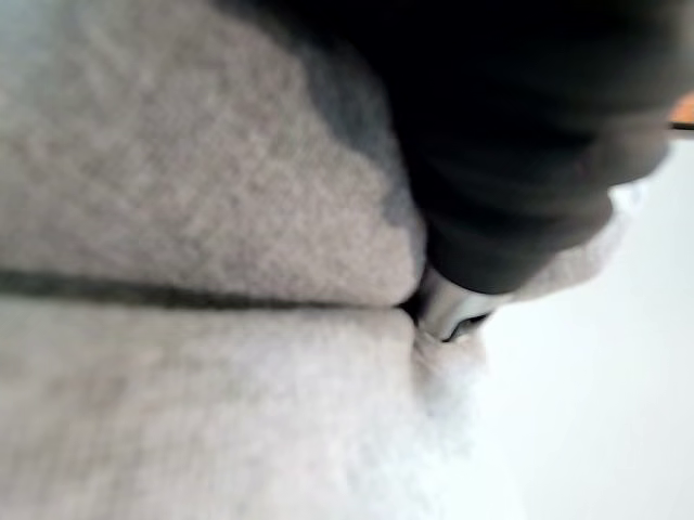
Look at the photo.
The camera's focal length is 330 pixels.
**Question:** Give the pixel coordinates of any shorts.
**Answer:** I can't spot any shorts.

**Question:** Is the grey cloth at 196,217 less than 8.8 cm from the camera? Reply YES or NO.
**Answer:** YES

